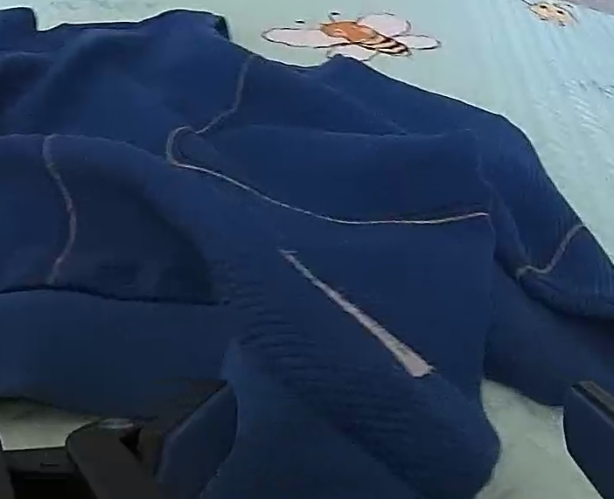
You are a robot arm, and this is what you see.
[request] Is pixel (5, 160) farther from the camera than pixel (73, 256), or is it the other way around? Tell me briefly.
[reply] For pixel (5, 160) versus pixel (73, 256), the deeper object is pixel (5, 160).
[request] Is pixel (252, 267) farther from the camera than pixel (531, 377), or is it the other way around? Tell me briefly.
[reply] For pixel (252, 267) versus pixel (531, 377), the deeper object is pixel (531, 377).
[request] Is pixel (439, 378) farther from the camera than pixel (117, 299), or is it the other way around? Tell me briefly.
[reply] For pixel (439, 378) versus pixel (117, 299), the deeper object is pixel (117, 299).
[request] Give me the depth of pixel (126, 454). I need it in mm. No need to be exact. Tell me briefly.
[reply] The depth of pixel (126, 454) is 85 millimeters.
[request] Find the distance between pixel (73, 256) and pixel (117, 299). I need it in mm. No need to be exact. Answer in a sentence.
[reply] The direct distance between pixel (73, 256) and pixel (117, 299) works out to 34 millimeters.
